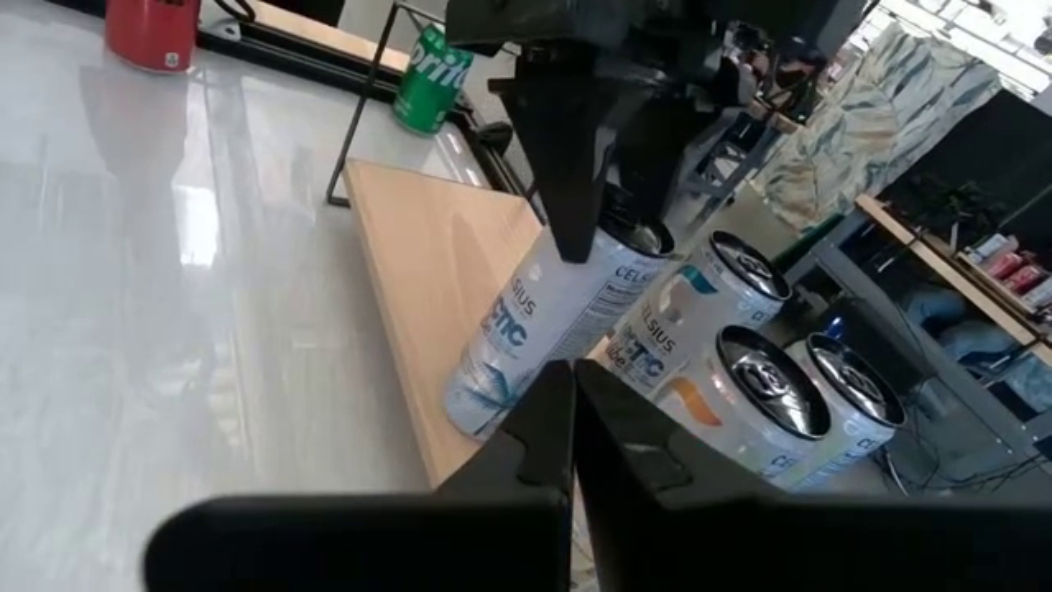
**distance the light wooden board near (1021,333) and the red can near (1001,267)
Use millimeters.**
The vector from the light wooden board near (1021,333) to the red can near (1001,267) has a length of 548 mm.

